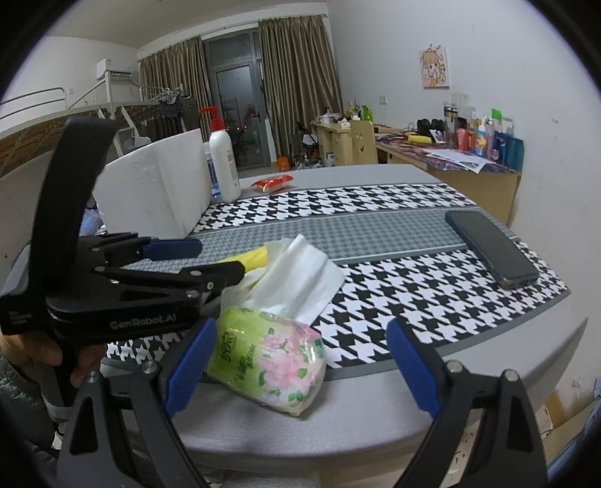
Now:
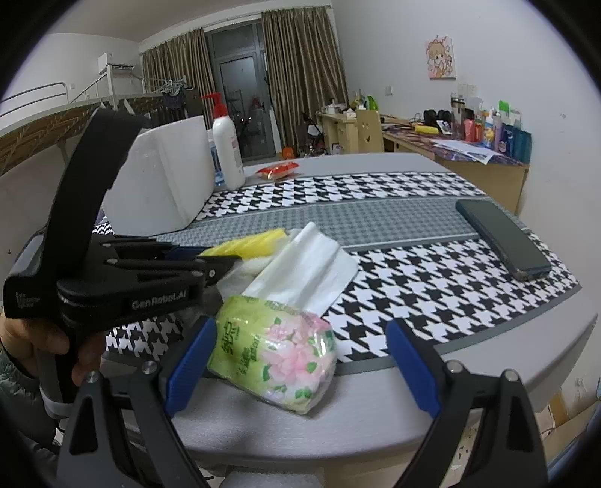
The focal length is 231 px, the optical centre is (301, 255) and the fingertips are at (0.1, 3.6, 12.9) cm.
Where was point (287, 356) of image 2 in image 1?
[280, 363]
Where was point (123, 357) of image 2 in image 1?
[125, 363]
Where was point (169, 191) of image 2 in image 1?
[167, 204]
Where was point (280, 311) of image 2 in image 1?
[273, 321]
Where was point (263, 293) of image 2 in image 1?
[257, 305]
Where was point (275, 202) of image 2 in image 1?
[269, 215]
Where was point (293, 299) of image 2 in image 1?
[285, 310]
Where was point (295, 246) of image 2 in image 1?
[286, 258]
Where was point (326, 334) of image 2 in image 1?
[315, 342]
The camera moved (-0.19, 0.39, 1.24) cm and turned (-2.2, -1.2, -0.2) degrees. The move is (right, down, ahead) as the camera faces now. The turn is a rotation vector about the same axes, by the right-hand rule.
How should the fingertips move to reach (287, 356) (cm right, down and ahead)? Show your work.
Same point in image 1: (280, 363)
Lens distortion: small
Without the rotation = (280, 363) rotated by (2.2, 1.2, 0.2) degrees = (285, 352)
Shift in y = 352 − 356 = -4 px, too small to triangulate
Estimated depth ≈ 11.0 cm
Right of the camera ≈ -0.7 cm
Down from the camera ≈ 5.1 cm
From the fingertips = (right, down, depth) − fingertips = (-0.7, 5.1, 11.0) − (0.1, 3.6, 12.9) = (-0.8, 1.5, -1.9) cm
Between the fingers? yes
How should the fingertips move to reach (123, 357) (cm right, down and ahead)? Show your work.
Same point in image 1: (125, 363)
Lens distortion: large, but it has little effect on this depth
Without the rotation = (125, 363) rotated by (2.2, 1.2, 0.2) degrees = (135, 350)
Shift in x = 135 − 123 = 12 px
Pixels from centre = 135 − 301 = -166 px
Depth = (focal length × move right − pixels from centre × move ahead) ÷ shift = (231 × (-0.19) − (-166) × 1.24) ÷ 12 = (-43.89 − (-205.84)) ÷ 12 = 161.95 ÷ 12 = 13.5 cm
Right of the camera ≈ -14.8 cm
Down from the camera ≈ 8.5 cm
From the fingertips = (right, down, depth) − fingertips = (-14.8, 8.5, 13.5) − (0.1, 3.6, 12.9) = (-14.9, 4.9, 0.6) cm
Between the fingers? no
